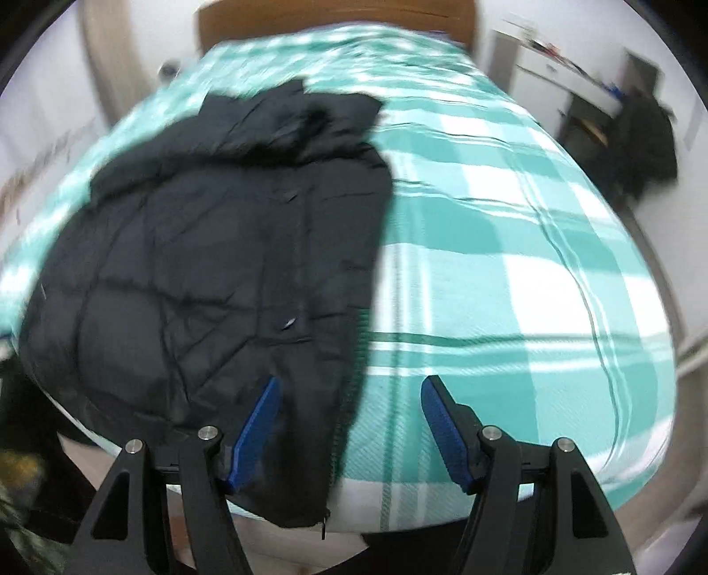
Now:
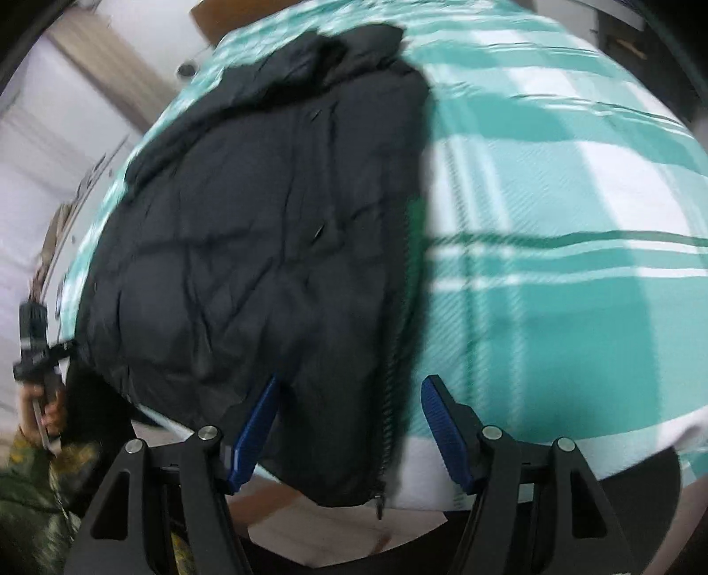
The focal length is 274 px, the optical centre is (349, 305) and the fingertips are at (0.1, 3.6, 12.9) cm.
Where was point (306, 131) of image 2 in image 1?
[283, 211]
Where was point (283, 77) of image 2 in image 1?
[268, 141]
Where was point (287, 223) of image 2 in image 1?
[262, 306]
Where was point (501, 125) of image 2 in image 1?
[444, 234]
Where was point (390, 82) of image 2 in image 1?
[360, 176]
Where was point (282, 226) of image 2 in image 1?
[258, 307]
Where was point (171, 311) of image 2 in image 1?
[146, 359]
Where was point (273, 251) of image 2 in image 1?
[248, 328]
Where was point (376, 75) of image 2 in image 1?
[349, 163]
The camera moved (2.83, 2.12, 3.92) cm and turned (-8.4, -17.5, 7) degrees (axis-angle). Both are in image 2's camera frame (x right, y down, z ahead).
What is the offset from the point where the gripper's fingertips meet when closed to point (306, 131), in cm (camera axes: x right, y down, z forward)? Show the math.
In image 1: (283, 211)
Lens distortion: large, but it mostly cancels out here
Corrected for the turn = (283, 211) rotated by (8.4, 17.5, -7) degrees = (353, 171)
Parallax in x = 353 - 306 = 47 px
Pixels from centre = 353 - 349 = 4 px
Depth = (focal length × move right - pixels from centre × move ahead) / parallax = (274 × 2.83 - 4 × 3.92) / 47 = (775.42 - 15.68) / 47 = 759.74 / 47 = 16.2 cm
Right of the camera ≈ -3.0 cm
Down from the camera ≈ -12.3 cm
From the fingertips = (right, down, depth) - fingertips = (-3.0, -12.3, 16.2) - (0.1, 3.6, 12.9) = (-3.1, -15.9, 3.3) cm
Between the fingers? no
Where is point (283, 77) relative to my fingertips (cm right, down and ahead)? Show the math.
In image 1: (268, 141)
Lens distortion: large, but it mostly cancels out here
Corrected for the turn = (268, 141) rotated by (8.4, 17.5, -7) degrees = (328, 99)
Parallax in x = 328 - 283 = 45 px
Pixels from centre = 328 - 349 = -21 px
Depth = (focal length × move right - pixels from centre × move ahead) / parallax = (274 × 2.83 - (-21) × 3.92) / 45 = (775.42 - (-82.32)) / 45 = 857.74 / 45 = 19.1 cm
Right of the camera ≈ -6.4 cm
Down from the camera ≈ -22.4 cm
From the fingertips = (right, down, depth) - fingertips = (-6.4, -22.4, 19.1) - (0.1, 3.6, 12.9) = (-6.5, -26.0, 6.2) cm
Between the fingers? no
